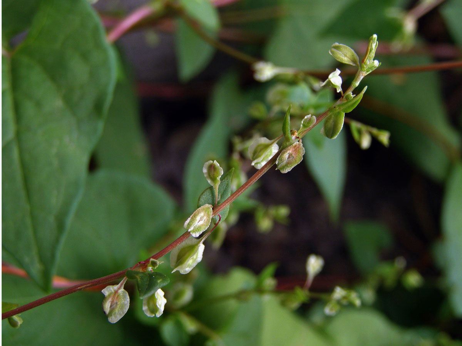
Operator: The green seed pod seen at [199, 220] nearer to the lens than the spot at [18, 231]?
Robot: yes
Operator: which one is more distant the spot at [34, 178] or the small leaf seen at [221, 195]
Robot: the spot at [34, 178]
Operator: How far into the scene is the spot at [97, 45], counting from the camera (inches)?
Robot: approximately 6.4 inches
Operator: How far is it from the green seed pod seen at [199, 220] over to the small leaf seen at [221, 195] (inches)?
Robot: approximately 0.4 inches
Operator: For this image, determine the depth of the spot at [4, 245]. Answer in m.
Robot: approximately 0.144 metres
